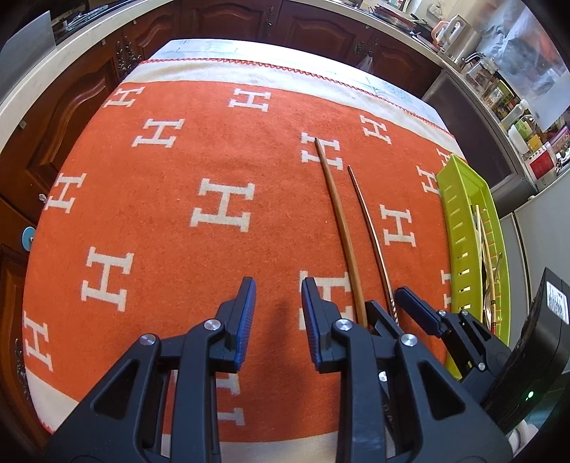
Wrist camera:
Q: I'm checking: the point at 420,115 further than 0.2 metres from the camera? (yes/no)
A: yes
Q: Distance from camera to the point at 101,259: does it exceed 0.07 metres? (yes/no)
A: yes
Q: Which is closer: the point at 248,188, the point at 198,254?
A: the point at 198,254
